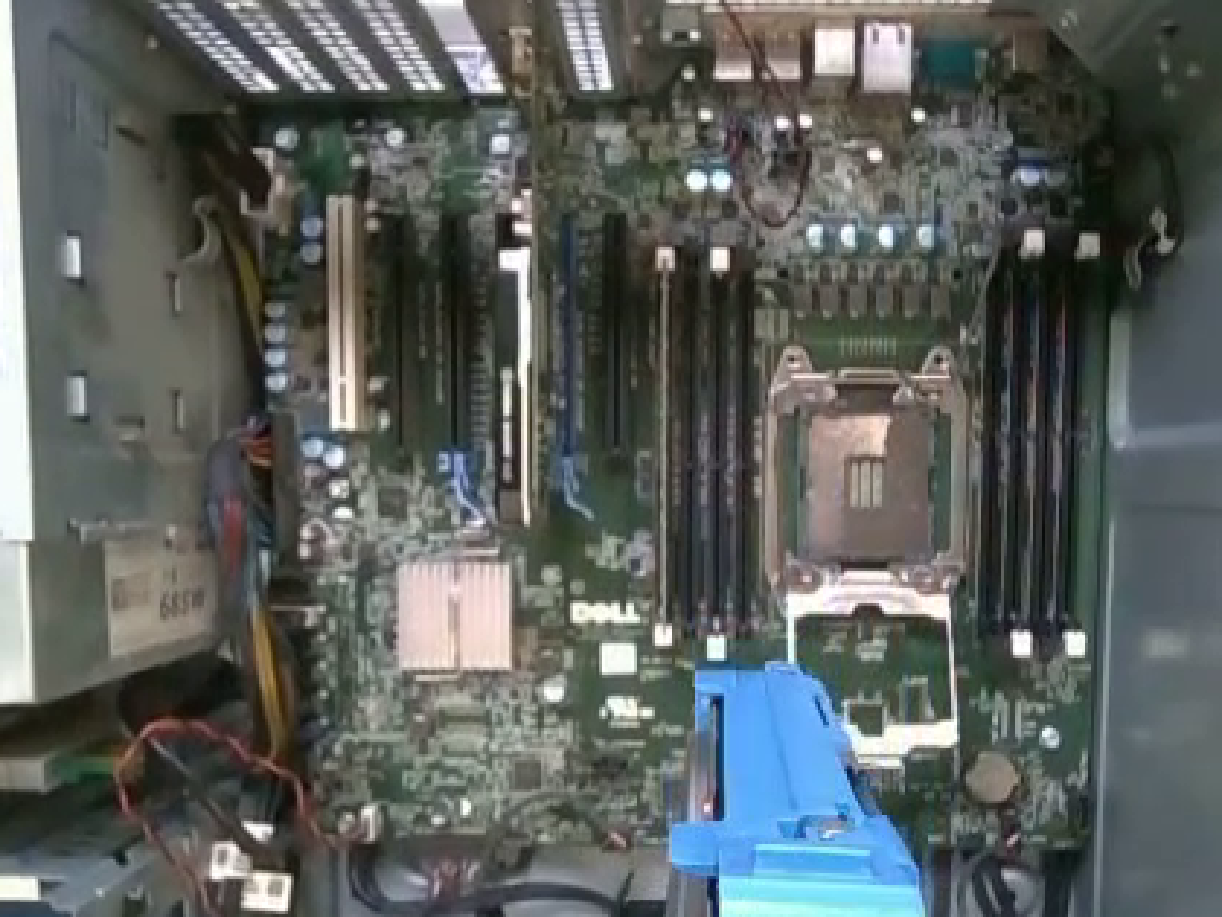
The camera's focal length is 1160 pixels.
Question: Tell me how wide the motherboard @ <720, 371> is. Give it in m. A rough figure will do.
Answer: My estimate is 0.31 meters.

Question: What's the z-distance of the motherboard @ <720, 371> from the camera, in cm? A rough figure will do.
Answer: Around 44 centimeters.

